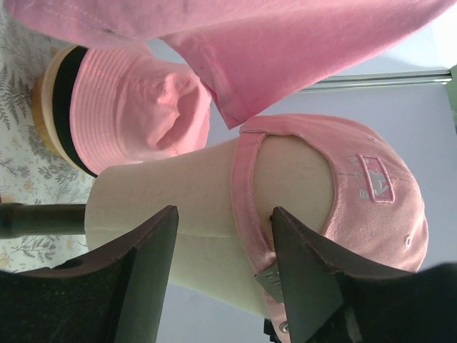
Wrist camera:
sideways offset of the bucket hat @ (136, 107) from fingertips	Left: 5 inches.
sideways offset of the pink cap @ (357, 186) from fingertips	Right: 3 inches.
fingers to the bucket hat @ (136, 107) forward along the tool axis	10 inches.
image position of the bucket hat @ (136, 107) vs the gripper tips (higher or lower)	Higher.
